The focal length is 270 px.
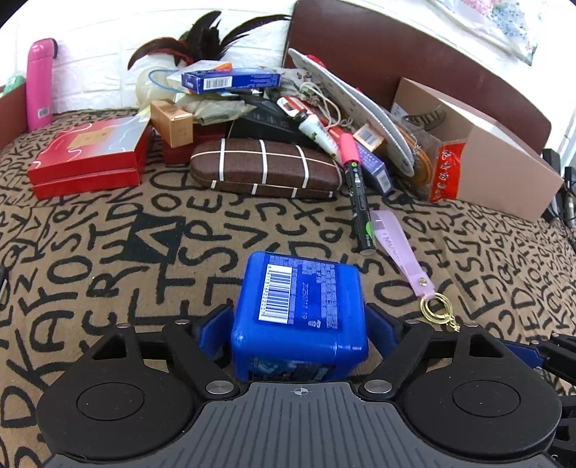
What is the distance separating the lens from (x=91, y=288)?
14.2 centimetres

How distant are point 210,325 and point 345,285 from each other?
6.1cm

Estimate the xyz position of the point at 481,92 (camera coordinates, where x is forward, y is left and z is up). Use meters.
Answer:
(0.469, -0.449, 0.373)

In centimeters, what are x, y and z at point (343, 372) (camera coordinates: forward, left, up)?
(10.1, -1.9, -5.3)

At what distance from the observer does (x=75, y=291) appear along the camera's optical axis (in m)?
0.14

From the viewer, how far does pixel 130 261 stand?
0.17 m

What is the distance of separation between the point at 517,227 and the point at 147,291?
20.77 inches

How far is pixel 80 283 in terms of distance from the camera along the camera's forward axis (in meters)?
0.14

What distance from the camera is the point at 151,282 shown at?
0.526 feet

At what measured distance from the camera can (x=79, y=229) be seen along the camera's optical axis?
0.564ft

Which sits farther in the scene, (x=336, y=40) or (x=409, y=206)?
(x=336, y=40)

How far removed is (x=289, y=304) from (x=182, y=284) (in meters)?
0.10

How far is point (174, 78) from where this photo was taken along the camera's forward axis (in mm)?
303

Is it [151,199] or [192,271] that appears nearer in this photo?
[192,271]

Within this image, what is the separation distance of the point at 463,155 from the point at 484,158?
0.04 metres

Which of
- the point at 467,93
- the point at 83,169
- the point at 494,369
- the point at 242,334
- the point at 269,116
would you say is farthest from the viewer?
the point at 467,93

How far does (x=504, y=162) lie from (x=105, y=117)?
668mm

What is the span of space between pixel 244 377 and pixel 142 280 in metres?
0.10

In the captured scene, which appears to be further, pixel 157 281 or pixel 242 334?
pixel 157 281

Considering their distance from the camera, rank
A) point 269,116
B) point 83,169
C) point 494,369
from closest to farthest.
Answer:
point 494,369, point 83,169, point 269,116

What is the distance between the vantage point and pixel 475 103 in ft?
1.61

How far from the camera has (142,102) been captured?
1.226ft

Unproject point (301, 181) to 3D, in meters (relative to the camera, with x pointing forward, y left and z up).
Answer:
(0.251, -0.002, 0.059)
